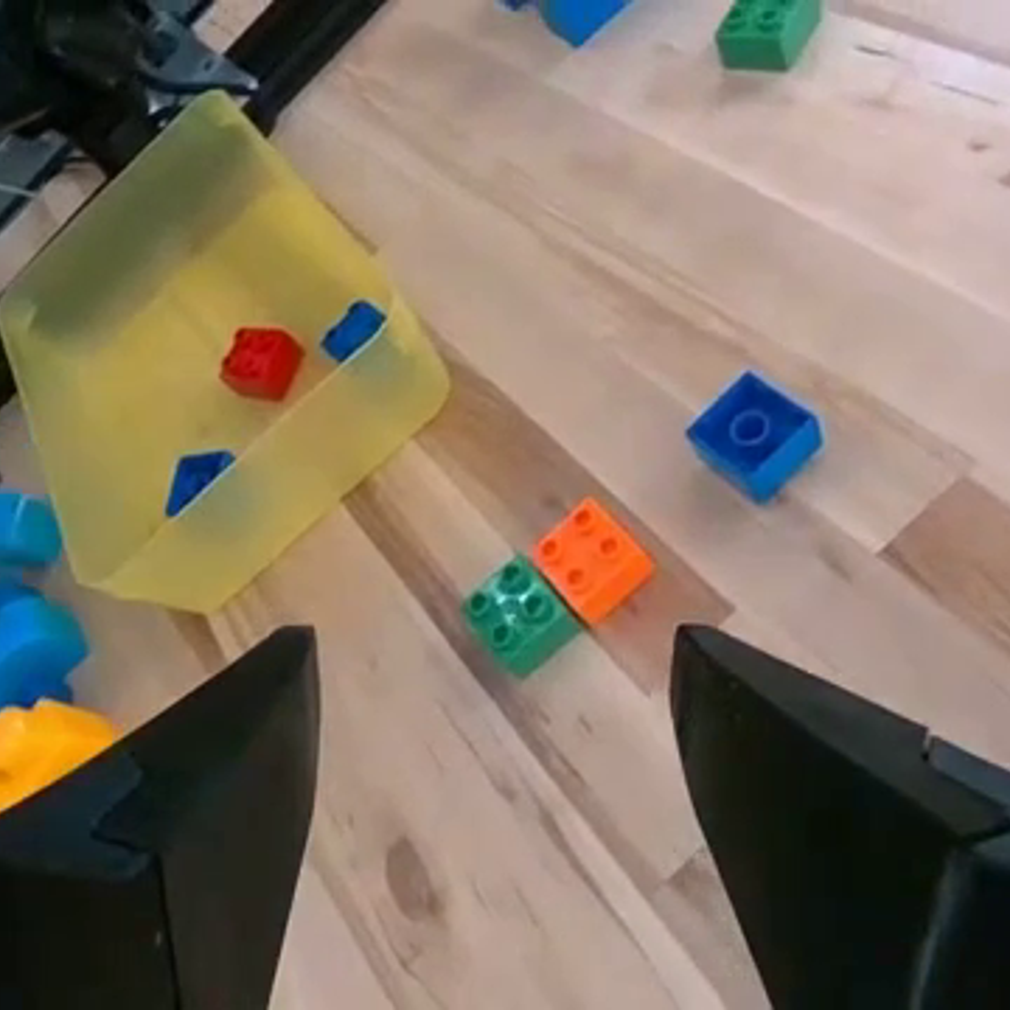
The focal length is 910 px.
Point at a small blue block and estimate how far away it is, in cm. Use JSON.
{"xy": [756, 433], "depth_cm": 32.4}
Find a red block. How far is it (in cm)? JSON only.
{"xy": [265, 360], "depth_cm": 47.3}
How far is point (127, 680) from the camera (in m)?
0.451
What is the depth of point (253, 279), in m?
0.529
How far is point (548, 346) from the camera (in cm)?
40.6
